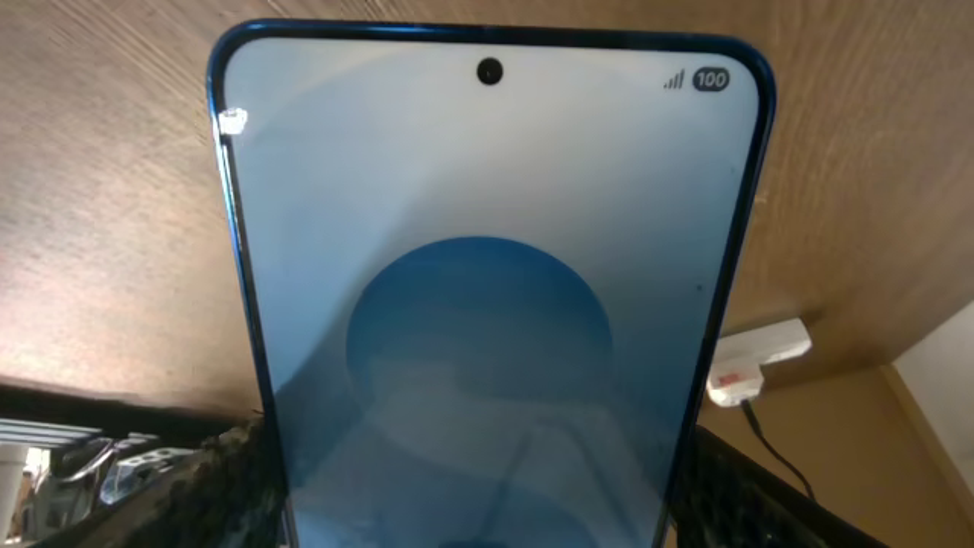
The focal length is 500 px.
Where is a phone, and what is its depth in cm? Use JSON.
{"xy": [492, 177], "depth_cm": 7.0}
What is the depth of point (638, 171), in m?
0.069
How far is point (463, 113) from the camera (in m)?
0.066
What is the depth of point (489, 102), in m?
0.065
